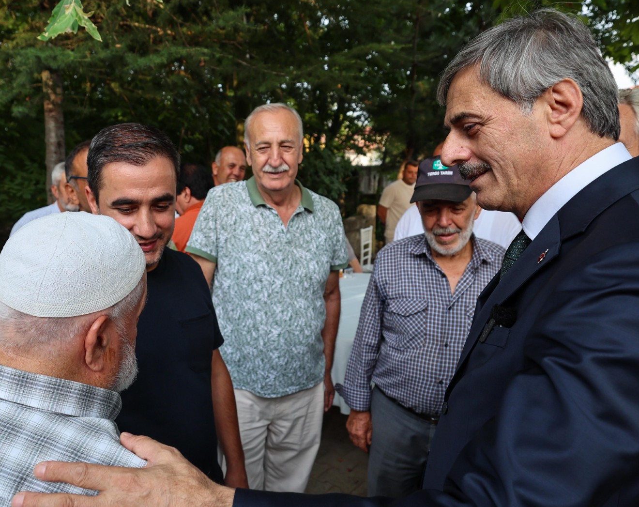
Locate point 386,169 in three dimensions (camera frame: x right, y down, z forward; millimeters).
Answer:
(1468, -1856, 11775)

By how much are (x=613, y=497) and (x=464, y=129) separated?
0.91 meters

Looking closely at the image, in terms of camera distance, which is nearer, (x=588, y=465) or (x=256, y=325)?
(x=588, y=465)

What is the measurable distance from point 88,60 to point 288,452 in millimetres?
4432

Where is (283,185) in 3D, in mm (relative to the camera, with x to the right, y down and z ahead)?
(-207, -374, 2916)

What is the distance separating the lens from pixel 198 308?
1.99m

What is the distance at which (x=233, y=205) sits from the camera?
2920 mm

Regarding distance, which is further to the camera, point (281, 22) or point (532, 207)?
point (281, 22)

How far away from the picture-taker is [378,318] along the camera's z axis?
2864mm

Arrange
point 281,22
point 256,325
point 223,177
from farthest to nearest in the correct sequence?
point 281,22 → point 223,177 → point 256,325

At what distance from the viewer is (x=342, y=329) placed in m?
4.41

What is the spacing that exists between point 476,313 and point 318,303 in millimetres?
1499

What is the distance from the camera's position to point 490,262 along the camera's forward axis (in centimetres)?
267

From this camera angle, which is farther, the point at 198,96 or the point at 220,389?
the point at 198,96

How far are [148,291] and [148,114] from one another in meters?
7.09

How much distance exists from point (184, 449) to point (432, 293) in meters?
1.45

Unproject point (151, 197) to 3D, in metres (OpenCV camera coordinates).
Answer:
(-0.64, -0.21, 1.95)

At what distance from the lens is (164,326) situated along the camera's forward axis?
1.85 m

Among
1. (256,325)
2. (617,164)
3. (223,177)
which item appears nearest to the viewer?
(617,164)

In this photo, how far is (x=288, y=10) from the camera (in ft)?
21.6

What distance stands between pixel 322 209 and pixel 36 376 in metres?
2.28

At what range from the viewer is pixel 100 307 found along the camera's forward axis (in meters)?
1.09

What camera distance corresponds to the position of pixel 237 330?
287cm
